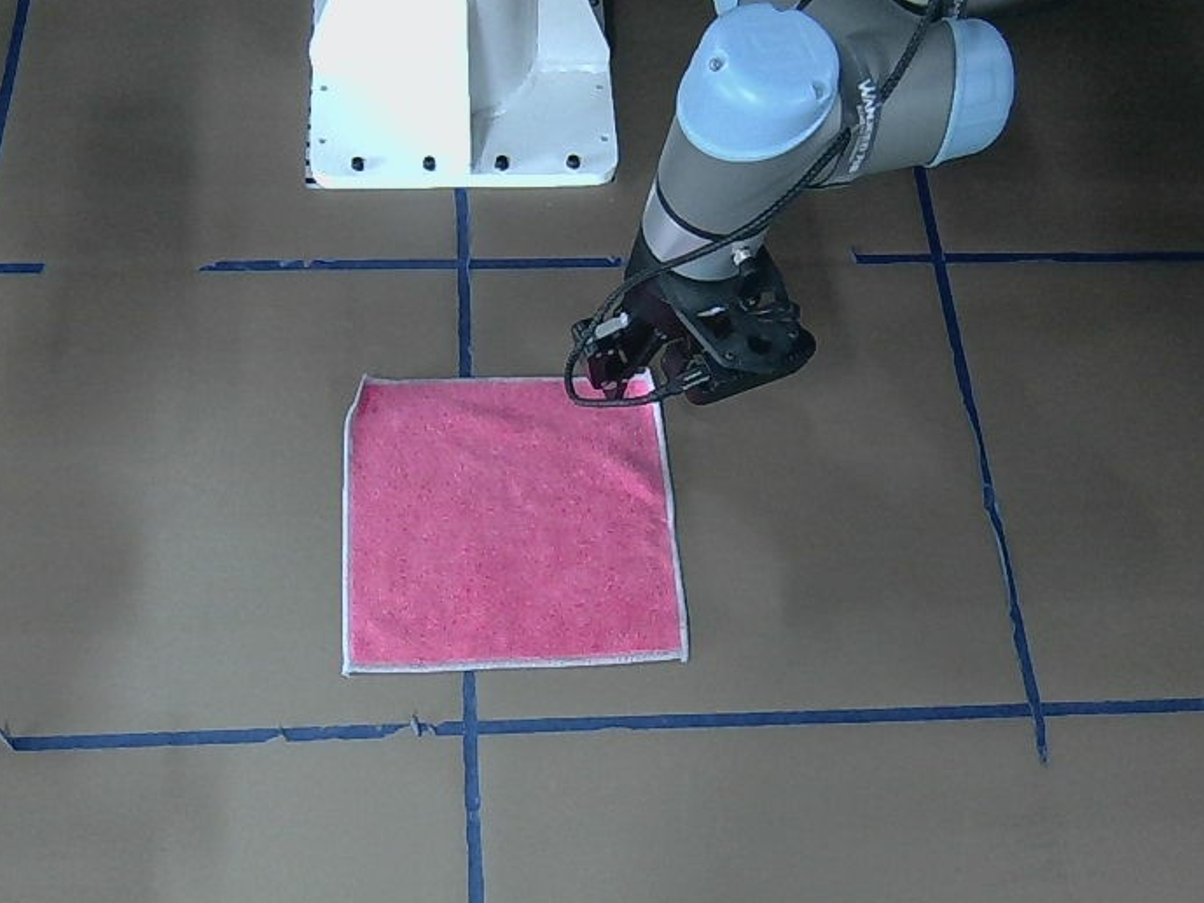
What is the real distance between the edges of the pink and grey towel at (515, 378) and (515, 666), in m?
0.237
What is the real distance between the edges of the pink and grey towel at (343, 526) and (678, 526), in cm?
24.9
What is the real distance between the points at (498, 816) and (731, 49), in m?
0.488
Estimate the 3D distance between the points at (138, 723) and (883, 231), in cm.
71.7
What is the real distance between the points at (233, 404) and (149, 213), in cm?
20.8
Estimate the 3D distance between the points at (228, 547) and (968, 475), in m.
0.565
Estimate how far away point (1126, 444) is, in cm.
95.9
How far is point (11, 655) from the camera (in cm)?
84.3
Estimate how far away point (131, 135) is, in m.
1.033
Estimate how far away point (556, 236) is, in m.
1.013
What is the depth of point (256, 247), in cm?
99.7
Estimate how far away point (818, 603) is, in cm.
88.7
